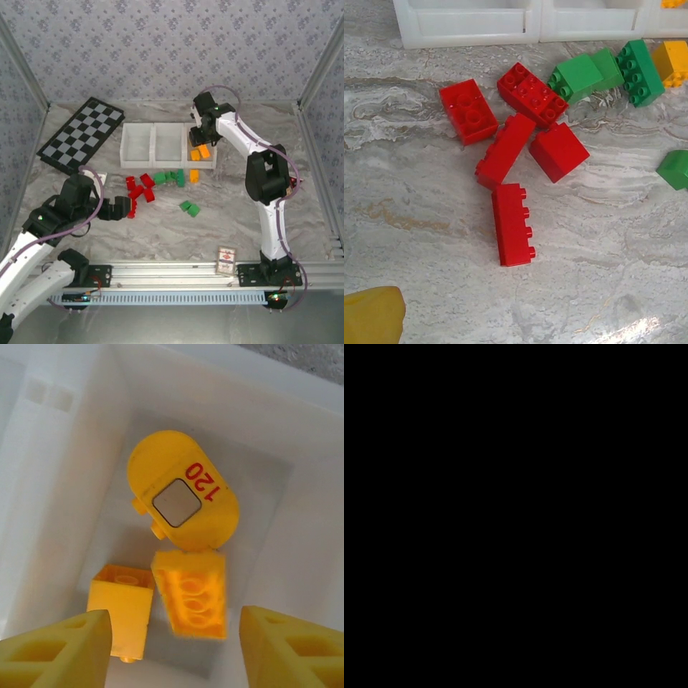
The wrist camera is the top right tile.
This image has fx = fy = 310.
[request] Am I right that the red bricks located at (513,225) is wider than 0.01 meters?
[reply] yes
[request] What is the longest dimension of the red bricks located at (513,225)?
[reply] 0.06 meters
